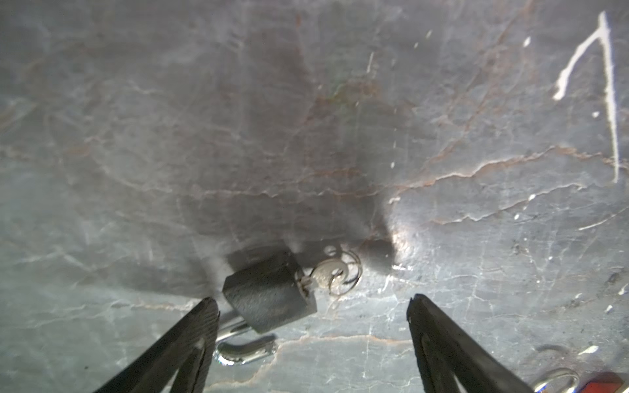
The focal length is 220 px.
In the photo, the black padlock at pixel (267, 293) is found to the left of the gripper.
